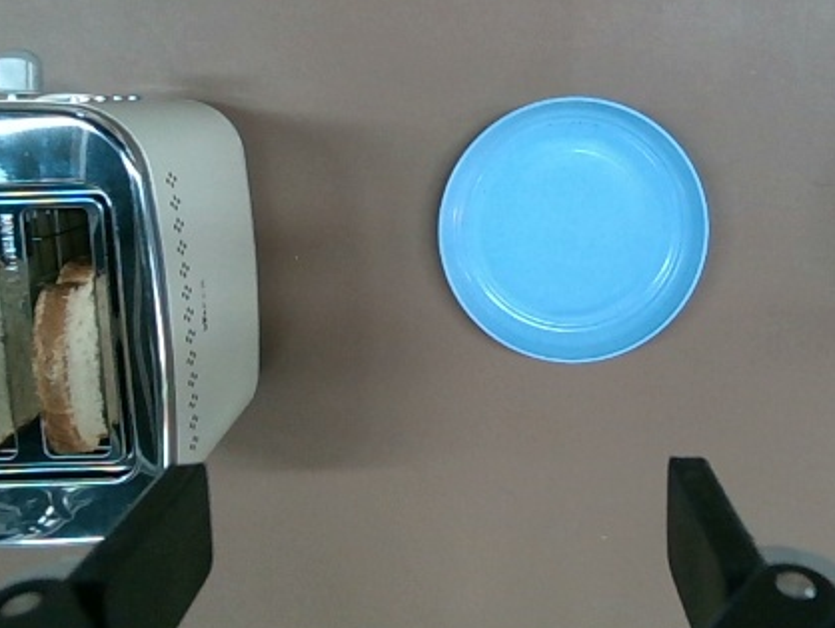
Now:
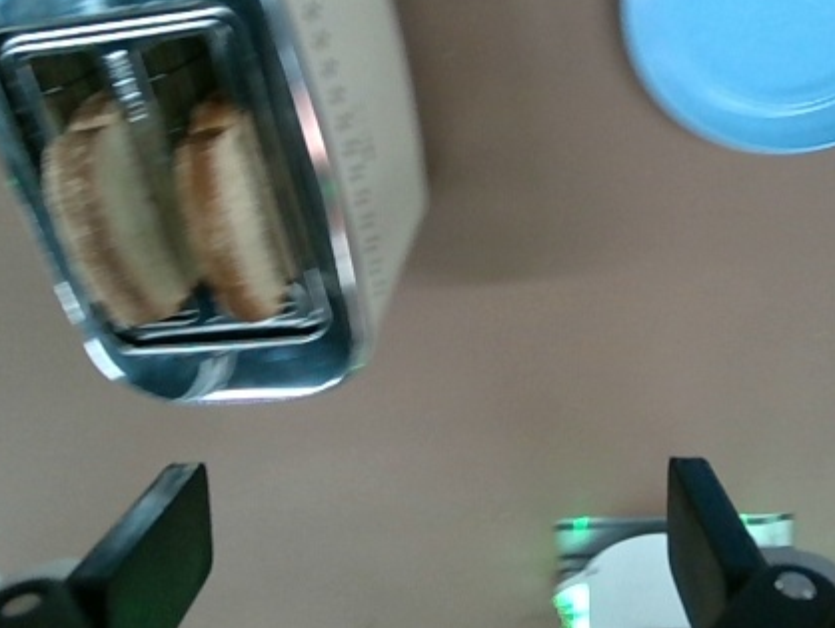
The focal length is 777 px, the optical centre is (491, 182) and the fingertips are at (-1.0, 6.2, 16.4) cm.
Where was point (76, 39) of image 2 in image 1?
out of view
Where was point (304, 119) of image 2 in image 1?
[150, 285]
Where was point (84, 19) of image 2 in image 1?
out of view
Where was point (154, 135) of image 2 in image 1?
[21, 285]
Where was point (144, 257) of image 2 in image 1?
out of view
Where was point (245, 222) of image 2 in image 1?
[83, 362]
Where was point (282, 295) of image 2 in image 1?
[100, 435]
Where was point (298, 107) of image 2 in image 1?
[147, 275]
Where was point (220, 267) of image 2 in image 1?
[52, 395]
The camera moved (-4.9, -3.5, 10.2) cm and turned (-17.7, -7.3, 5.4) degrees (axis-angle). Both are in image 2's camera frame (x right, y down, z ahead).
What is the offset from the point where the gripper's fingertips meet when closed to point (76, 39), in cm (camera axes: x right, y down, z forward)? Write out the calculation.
Match in image 1: out of view, so can't triangulate
Estimated depth: about 32.0 cm
Right of the camera: about -17.3 cm
Down from the camera: about -6.0 cm
Offset = (right, down, depth) - fingertips = (-17.3, -6.0, 32.0) - (-1.0, 6.2, 16.4) = (-16.3, -12.2, 15.6) cm
Would closing now pinch that exact spot? no
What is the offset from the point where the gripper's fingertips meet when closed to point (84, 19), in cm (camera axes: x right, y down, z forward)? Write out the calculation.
Match in image 1: out of view, so can't triangulate
Estimated depth: about 31.6 cm
Right of the camera: about -16.7 cm
Down from the camera: about -6.7 cm
Offset = (right, down, depth) - fingertips = (-16.7, -6.7, 31.6) - (-1.0, 6.2, 16.4) = (-15.7, -12.9, 15.2) cm
Would closing now pinch that exact spot? no
